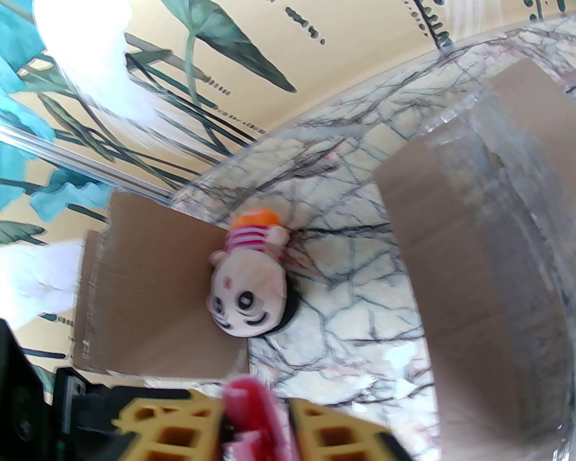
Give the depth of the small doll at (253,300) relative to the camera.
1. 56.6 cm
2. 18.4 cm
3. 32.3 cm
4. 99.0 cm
3
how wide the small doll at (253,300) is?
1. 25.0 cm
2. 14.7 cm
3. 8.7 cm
3
